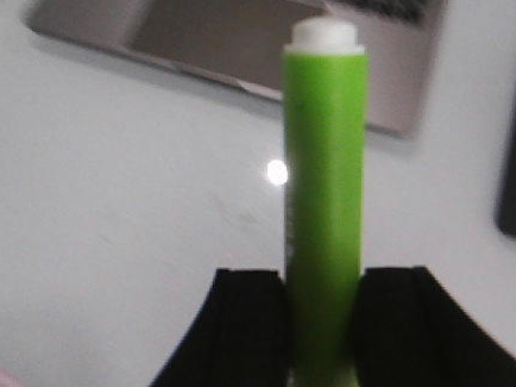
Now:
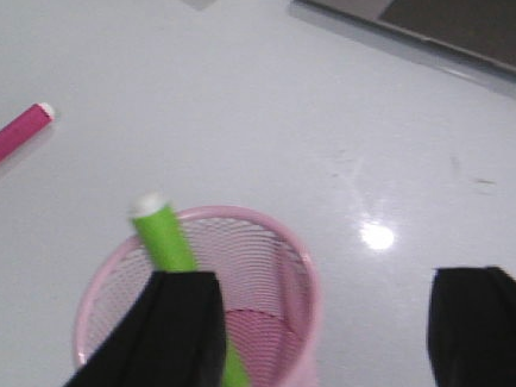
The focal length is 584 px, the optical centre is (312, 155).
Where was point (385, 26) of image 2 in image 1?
[138, 57]
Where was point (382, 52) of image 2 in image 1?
[136, 84]
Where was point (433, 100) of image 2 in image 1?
[190, 132]
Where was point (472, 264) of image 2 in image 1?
hidden
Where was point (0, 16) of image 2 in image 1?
out of view
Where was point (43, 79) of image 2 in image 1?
out of view
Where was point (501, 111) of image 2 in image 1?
[253, 133]
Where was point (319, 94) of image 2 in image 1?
[75, 145]
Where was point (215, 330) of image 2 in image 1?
on the gripper
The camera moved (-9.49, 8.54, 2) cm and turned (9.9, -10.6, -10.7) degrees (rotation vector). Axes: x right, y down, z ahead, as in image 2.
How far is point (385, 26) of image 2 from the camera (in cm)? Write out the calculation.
In image 1: (138, 57)
Lens distortion: small
Without the rotation = (138, 57) rotated by (-9.9, 10.6, 10.7) degrees = (263, 141)
Disparity in x = 263 - 385 = -122 px
Pixels from centre = 263 - 312 = -49 px
Depth = (focal length * move right - pixels from centre * move ahead) / disparity = (584 * (-9.49) - (-49) * 2) / (-122) = (-5542.16 - (-98)) / (-122) = -5444.16 / (-122) = 44.6 cm
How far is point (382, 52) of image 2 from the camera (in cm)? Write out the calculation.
In image 1: (136, 84)
Lens distortion: small
Without the rotation = (136, 84) rotated by (-9.9, 10.6, 10.7) degrees = (256, 166)
Disparity in x = 256 - 382 = -126 px
Pixels from centre = 256 - 312 = -56 px
Depth = (focal length * move right - pixels from centre * move ahead) / disparity = (584 * (-9.49) - (-56) * 2) / (-126) = (-5542.16 - (-112)) / (-126) = -5430.16 / (-126) = 43.1 cm
